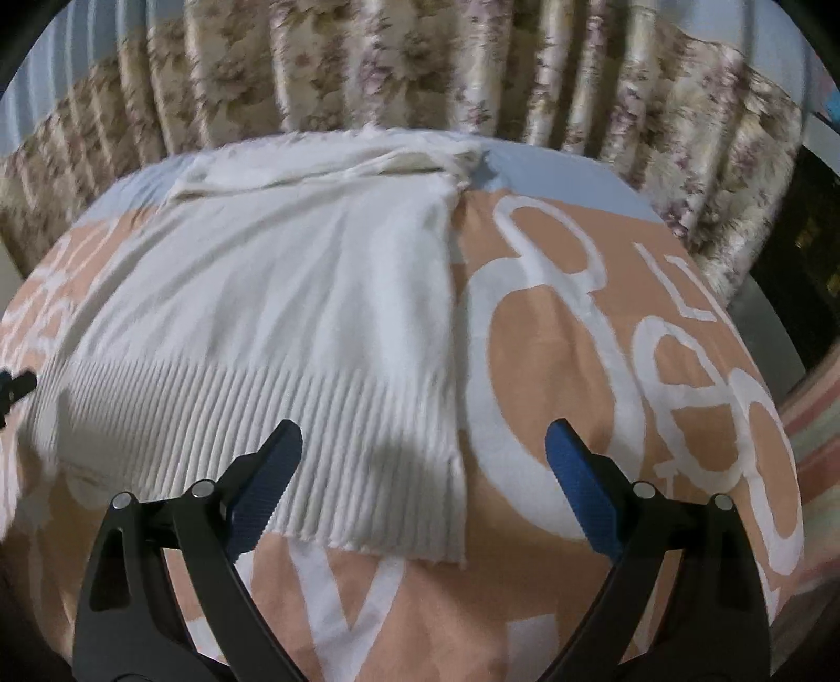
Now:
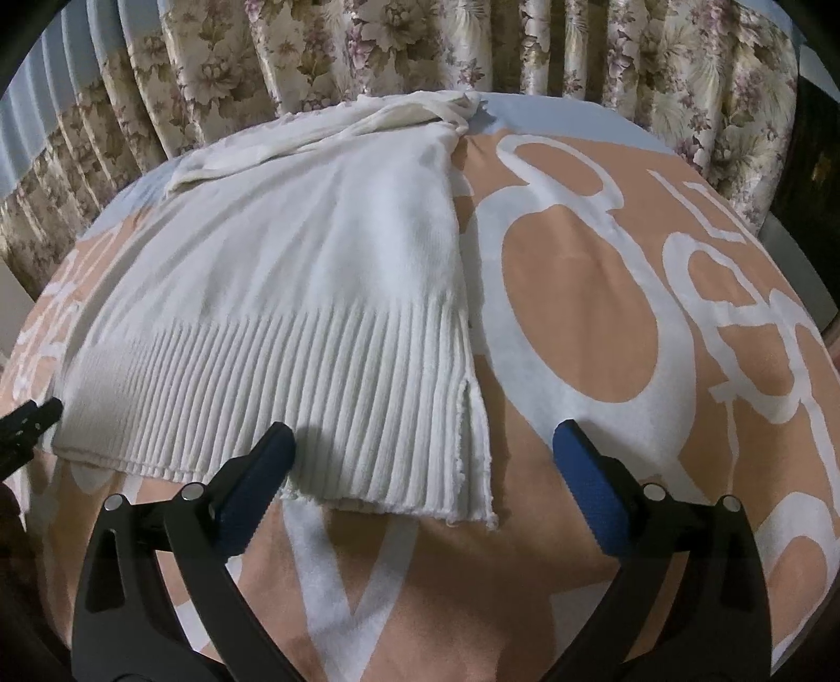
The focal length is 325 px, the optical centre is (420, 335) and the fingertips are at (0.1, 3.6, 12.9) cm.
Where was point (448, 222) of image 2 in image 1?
[444, 298]
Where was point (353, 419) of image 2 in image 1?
[354, 477]
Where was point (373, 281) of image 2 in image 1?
[374, 353]
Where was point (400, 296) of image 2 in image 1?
[399, 371]
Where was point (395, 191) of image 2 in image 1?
[397, 257]
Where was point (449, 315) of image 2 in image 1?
[440, 393]
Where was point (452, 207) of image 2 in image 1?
[449, 280]
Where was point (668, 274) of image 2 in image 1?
[634, 358]
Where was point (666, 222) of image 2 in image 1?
[642, 303]
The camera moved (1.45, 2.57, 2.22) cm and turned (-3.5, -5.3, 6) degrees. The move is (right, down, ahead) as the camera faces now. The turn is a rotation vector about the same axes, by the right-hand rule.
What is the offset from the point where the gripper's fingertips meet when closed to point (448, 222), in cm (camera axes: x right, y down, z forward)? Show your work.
In image 1: (444, 298)
Lens distortion: too large to triangulate
Estimated depth ≈ 17.1 cm
Right of the camera ≈ 1.6 cm
Down from the camera ≈ -6.2 cm
Offset = (right, down, depth) - fingertips = (1.6, -6.2, 17.1) - (0.1, 3.6, 12.9) = (1.5, -9.8, 4.2) cm
Is that point where the fingertips would close? no
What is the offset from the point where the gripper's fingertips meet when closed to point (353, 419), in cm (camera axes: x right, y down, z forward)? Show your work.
In image 1: (354, 477)
Lens distortion: small
With the camera's turn undone = (354, 477) rotated by (3.5, 5.3, -6) degrees = (400, 457)
Shift in x = 400 - 353 = 47 px
Pixels from centre = 400 - 420 = -20 px
Depth = (focal length × move right - pixels from centre × move ahead) / shift = (325 × 1.45 - (-20) × 2.22) / 47 = (471.25 - (-44.4)) / 47 = 515.65 / 47 = 11.0 cm
Right of the camera ≈ -2.4 cm
Down from the camera ≈ 3.0 cm
Offset = (right, down, depth) - fingertips = (-2.4, 3.0, 11.0) - (0.1, 3.6, 12.9) = (-2.5, -0.6, -1.9) cm
Is that point where the fingertips would close? maybe
